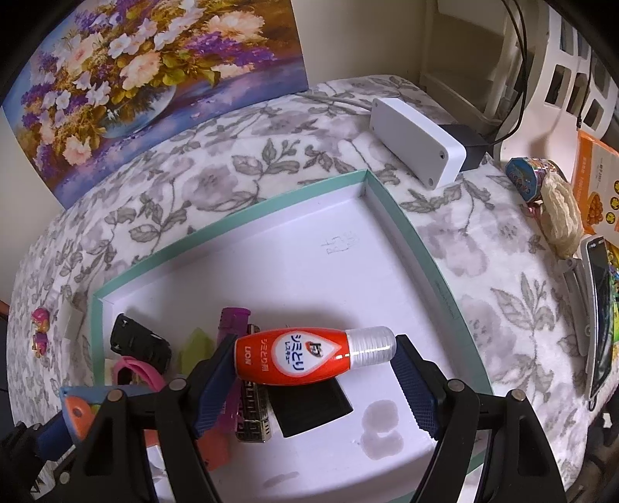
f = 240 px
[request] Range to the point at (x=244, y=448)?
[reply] 128 millimetres
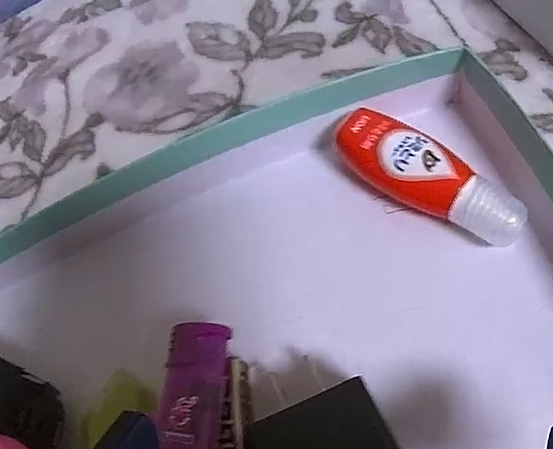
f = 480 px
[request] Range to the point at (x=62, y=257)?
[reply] 200 millimetres
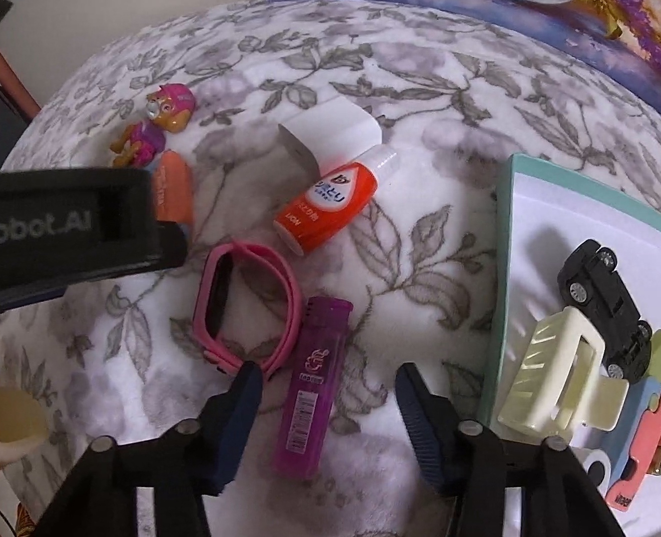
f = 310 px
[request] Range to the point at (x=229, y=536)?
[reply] 100 millimetres
